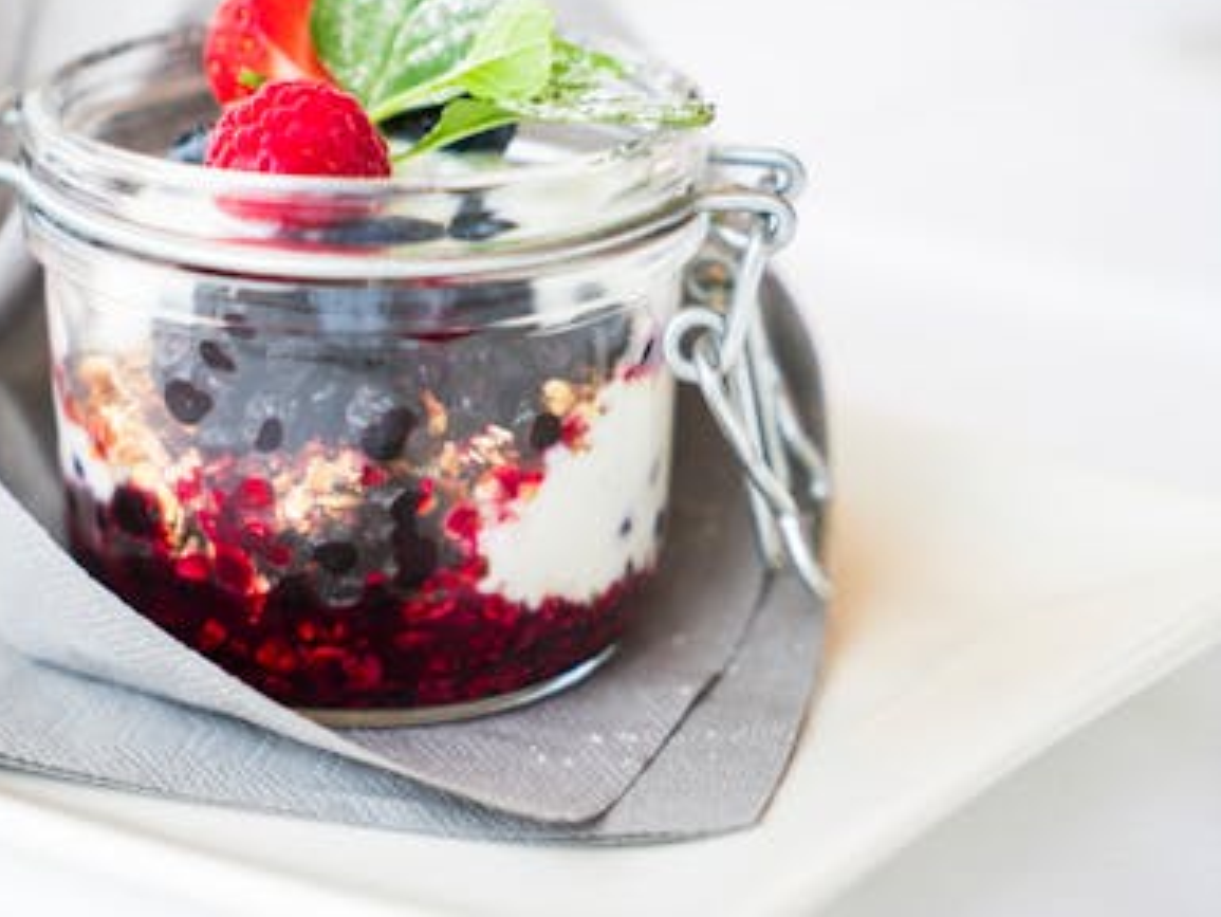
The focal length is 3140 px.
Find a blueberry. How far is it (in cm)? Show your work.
Pixel: (432, 115)
Opposite edges: (385, 122), (509, 141)
Size in the image = √((509 − 385)² + (141 − 122)²) = 125 px
Physical size ≈ 1.7 cm
Depth = focal length × physical size / size in the image = 3140 × 1.7 / 125 = 42.7 cm
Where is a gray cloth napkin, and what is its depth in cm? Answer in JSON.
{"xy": [572, 744], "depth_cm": 40.7}
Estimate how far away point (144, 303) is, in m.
0.400
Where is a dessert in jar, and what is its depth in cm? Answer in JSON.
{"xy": [369, 328], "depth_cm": 38.8}
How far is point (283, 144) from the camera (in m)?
0.388
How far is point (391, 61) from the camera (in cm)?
42.2
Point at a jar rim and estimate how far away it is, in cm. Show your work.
Pixel: (325, 252)
Opposite edges: (26, 157), (686, 220)
Size in the image = √((686 − 26)² + (220 − 157)²) = 663 px
Physical size ≈ 8.3 cm
Depth = focal length × physical size / size in the image = 3140 × 8.3 / 663 = 39.3 cm
